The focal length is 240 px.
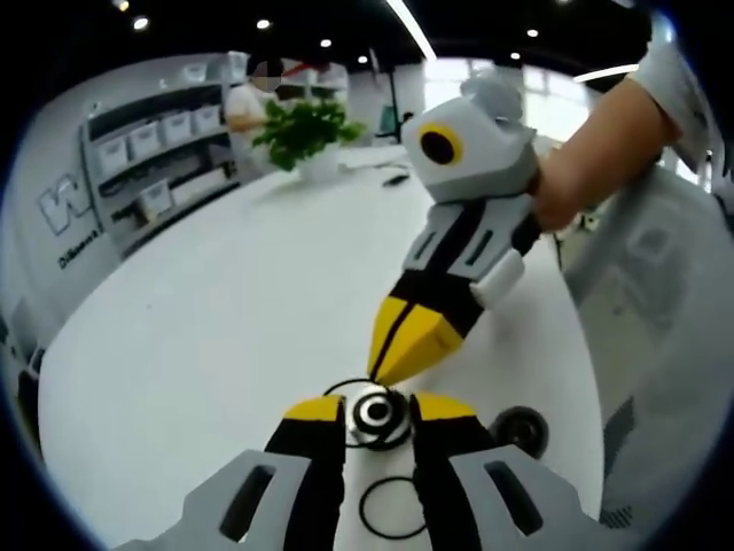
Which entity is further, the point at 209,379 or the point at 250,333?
the point at 250,333

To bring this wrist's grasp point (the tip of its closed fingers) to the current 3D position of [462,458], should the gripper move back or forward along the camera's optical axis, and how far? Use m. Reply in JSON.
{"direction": "back", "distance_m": 0.064}

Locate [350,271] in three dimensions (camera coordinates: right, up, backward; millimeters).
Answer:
(-28, 13, -295)

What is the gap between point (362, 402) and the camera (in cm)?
13.9

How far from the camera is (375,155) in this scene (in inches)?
45.17

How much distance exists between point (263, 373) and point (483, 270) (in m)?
0.185

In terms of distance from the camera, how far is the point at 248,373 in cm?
18.4

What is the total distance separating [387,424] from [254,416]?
0.104 metres

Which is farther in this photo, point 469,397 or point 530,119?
point 530,119

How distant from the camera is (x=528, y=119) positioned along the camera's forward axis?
2.942 metres

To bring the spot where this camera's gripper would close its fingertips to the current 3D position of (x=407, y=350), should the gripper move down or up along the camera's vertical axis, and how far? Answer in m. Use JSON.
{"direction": "up", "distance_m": 0.026}

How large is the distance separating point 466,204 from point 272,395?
0.664 ft

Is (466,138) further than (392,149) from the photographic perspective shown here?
No

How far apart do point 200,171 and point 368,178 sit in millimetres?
2418

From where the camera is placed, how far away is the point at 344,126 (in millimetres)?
647

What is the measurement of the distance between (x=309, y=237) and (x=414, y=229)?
0.174 meters

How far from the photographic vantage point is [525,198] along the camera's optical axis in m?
0.113

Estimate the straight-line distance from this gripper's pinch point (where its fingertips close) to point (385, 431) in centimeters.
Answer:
2.9

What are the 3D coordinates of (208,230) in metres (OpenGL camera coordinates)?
(-0.459, 0.145, -0.555)

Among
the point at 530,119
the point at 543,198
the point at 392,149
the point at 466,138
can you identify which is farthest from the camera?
the point at 530,119

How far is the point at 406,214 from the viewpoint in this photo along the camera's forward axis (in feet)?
1.399

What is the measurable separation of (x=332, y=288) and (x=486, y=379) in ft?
0.605

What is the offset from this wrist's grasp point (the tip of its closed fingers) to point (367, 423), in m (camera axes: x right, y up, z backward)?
(-0.007, -0.025, -0.012)

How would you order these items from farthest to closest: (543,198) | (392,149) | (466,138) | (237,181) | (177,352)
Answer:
(237,181)
(392,149)
(177,352)
(543,198)
(466,138)

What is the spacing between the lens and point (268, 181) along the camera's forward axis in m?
1.006

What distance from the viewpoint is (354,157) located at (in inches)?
45.02

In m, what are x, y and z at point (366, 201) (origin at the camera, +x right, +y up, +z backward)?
(-0.015, 0.177, -0.513)
